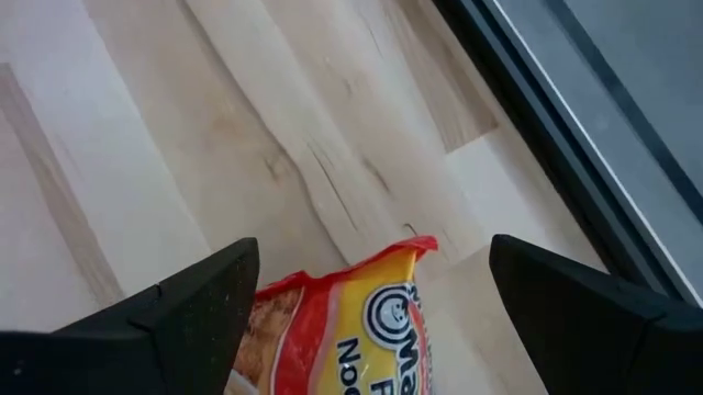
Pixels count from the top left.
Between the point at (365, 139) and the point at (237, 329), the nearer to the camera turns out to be the point at (237, 329).
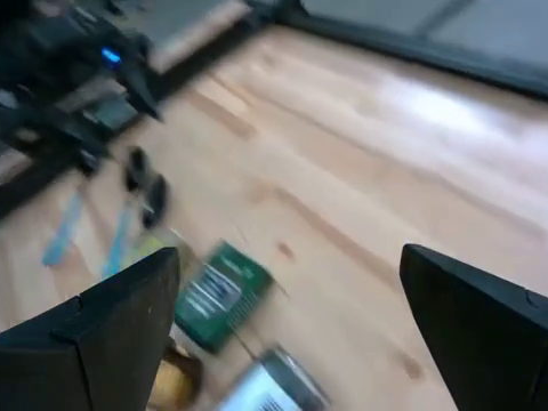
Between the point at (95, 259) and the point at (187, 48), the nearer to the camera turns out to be the point at (95, 259).
